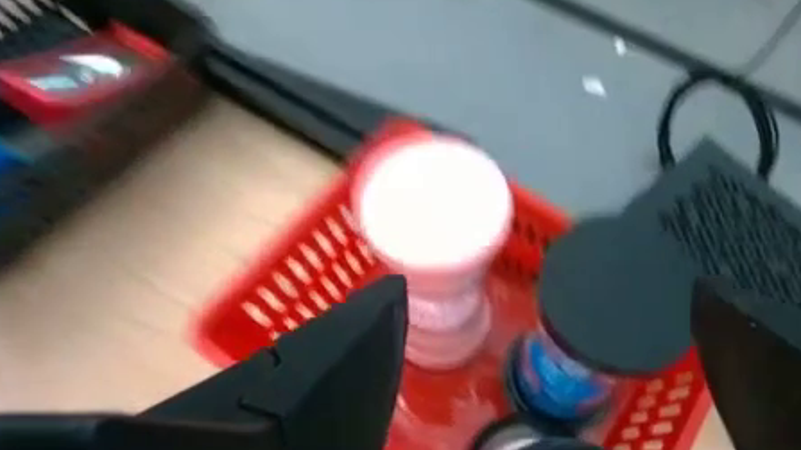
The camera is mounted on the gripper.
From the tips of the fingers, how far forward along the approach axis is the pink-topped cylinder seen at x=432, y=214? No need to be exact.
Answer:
0.06 m forward.
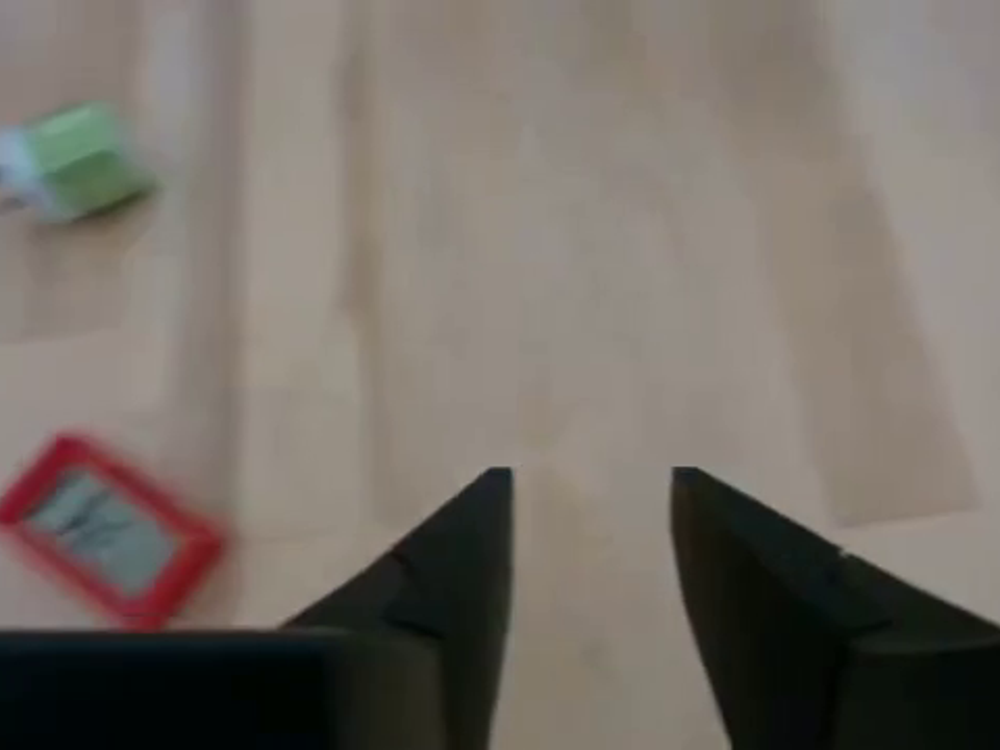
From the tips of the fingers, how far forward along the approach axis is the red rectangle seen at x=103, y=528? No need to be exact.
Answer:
0.08 m forward.
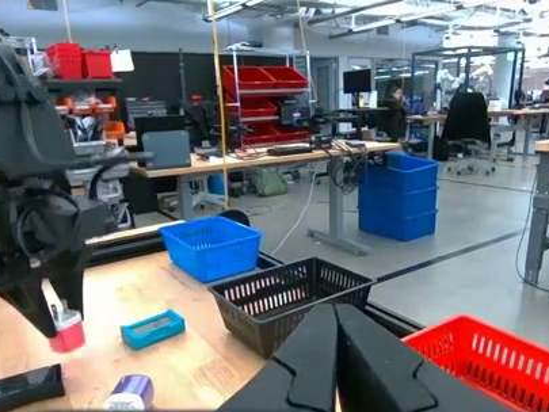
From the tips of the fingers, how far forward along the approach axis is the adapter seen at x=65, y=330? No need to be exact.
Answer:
0.29 m forward.
